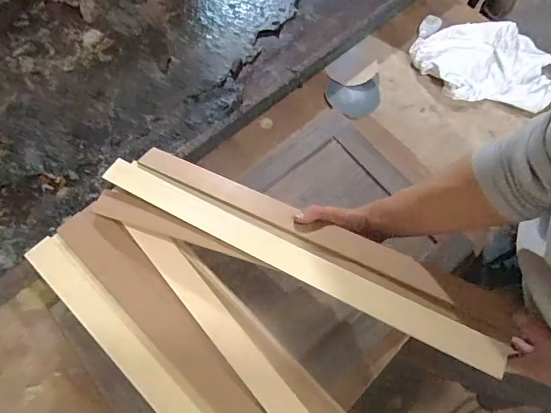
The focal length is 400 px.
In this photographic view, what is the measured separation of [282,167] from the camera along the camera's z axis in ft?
2.651

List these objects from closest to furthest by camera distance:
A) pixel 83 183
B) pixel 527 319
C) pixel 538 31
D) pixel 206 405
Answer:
pixel 527 319
pixel 206 405
pixel 83 183
pixel 538 31

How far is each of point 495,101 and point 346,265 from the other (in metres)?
0.581

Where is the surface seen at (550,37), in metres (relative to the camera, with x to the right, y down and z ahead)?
(1.180, -0.725, 1.707)

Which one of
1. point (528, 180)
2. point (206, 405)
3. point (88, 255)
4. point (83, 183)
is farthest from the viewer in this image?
point (83, 183)

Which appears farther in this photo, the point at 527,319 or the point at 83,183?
the point at 83,183

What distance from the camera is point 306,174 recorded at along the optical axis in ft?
2.637

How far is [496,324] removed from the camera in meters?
0.471

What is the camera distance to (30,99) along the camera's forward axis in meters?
0.817

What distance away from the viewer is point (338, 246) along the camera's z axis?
1.794 feet

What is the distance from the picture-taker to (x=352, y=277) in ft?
1.719

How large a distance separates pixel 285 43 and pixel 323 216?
0.522 m

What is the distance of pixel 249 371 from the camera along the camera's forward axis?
53.3 cm

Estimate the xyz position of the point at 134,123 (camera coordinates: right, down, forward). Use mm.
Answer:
(-292, -171, 822)

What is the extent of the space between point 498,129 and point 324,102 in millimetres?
361

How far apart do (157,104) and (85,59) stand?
193 mm

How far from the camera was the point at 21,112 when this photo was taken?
809 mm

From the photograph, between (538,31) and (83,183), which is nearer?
(83,183)

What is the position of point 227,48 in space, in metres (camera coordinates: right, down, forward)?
(-0.110, -0.358, 0.902)

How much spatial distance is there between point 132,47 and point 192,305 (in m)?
0.620

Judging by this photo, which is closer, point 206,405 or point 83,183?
point 206,405

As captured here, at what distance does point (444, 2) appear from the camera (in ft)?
3.146

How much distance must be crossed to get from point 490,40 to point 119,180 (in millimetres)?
821
